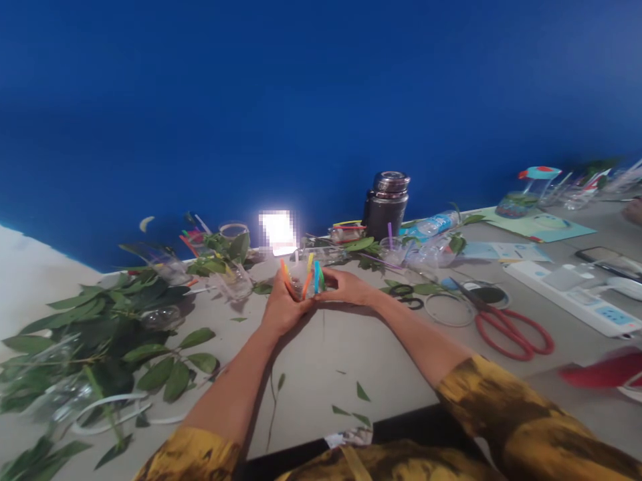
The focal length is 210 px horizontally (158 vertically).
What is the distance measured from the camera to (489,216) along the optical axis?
70.2 centimetres

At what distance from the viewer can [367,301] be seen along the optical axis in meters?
0.38

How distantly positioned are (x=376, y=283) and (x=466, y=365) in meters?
0.23

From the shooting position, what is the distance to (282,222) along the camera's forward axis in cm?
55.9

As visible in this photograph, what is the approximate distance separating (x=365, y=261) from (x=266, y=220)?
28.9cm

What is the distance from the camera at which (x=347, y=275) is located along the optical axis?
1.364ft

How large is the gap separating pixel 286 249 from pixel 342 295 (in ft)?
0.79

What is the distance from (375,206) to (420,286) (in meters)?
0.25

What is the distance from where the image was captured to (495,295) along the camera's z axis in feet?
1.44

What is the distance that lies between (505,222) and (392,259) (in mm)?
429

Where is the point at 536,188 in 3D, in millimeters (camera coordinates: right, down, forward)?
(610, -198, 607)

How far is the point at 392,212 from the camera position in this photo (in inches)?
18.10

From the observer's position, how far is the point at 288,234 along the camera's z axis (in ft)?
1.85

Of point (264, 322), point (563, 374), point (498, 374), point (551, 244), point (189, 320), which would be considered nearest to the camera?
point (498, 374)

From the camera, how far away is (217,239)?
0.44m

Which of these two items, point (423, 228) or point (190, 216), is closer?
point (190, 216)

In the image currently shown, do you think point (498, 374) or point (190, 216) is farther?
point (190, 216)

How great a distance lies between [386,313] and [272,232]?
14.18 inches

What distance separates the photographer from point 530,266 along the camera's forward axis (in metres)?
0.47

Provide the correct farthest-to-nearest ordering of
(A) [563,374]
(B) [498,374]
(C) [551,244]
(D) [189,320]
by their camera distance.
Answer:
(A) [563,374], (C) [551,244], (D) [189,320], (B) [498,374]

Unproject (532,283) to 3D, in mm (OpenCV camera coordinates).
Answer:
(437, 118, 445)

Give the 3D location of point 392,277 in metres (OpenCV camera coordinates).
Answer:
(0.168, 0.115, 0.502)
